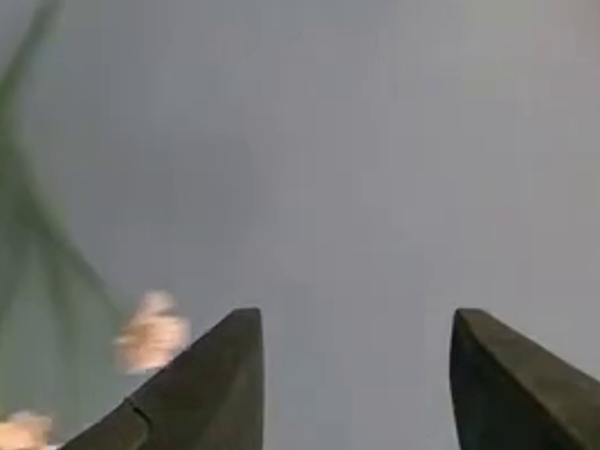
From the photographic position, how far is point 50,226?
1.030ft

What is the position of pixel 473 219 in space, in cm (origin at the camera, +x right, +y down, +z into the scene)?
(7.8, -0.3, 33.0)

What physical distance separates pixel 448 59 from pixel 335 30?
2.63 inches

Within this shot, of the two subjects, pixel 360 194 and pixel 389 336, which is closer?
pixel 389 336

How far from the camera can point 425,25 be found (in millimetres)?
430

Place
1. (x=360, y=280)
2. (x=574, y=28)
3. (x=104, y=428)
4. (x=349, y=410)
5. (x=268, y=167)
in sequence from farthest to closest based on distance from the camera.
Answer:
(x=574, y=28) > (x=268, y=167) > (x=360, y=280) > (x=349, y=410) > (x=104, y=428)

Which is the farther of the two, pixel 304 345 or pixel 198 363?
pixel 304 345

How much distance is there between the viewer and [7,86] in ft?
1.229

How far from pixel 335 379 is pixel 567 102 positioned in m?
0.213

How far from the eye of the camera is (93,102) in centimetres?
37.0

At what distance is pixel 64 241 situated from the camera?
30.9 cm

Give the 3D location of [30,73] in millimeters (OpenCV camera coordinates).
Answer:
(-143, -80, 382)

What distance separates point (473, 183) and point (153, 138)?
15.5cm

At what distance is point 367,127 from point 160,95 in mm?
108

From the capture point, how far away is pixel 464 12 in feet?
1.448

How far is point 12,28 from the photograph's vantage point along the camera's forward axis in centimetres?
40.9

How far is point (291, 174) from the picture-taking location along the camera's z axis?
0.343 m

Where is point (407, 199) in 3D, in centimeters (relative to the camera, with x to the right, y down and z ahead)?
(5.0, -1.2, 33.6)

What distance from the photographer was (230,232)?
318 mm

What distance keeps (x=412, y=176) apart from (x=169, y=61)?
0.149 m

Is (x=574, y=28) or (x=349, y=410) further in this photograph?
(x=574, y=28)

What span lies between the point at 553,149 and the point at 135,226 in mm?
208

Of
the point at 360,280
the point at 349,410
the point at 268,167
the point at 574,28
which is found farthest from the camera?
the point at 574,28
